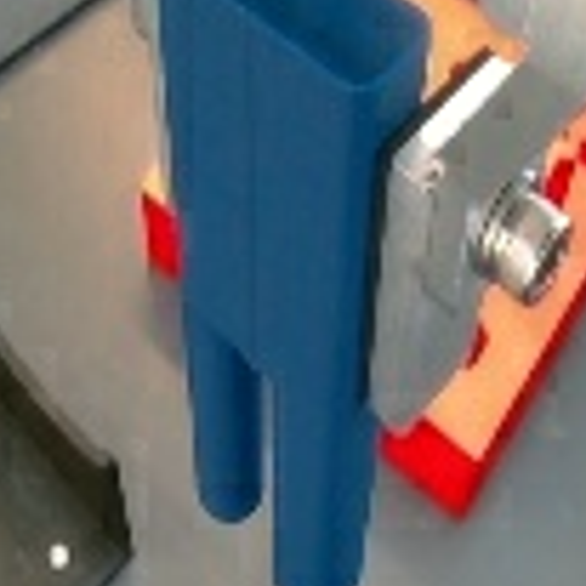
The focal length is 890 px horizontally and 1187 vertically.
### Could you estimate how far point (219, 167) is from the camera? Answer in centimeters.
Maybe 13 cm.

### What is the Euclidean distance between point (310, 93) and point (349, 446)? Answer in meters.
Somewhere around 0.05 m.

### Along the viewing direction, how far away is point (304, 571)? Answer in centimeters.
Point (304, 571) sits about 17 cm away.

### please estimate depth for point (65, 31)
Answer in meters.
Close to 0.67 m.

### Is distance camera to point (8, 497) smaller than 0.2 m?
no

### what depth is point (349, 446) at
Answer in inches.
About 6 in from the camera.

